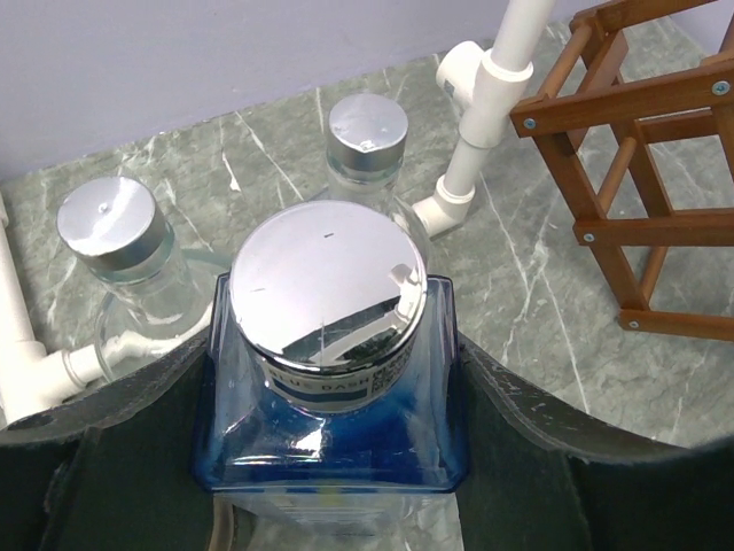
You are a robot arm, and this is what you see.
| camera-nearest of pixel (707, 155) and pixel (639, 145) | pixel (639, 145) |
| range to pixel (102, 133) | 0.47m |
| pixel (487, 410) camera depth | 0.09m |
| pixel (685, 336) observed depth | 0.43m |
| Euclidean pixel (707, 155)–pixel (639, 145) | 0.19m |
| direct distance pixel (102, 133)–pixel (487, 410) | 0.49m |
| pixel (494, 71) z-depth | 0.31m |
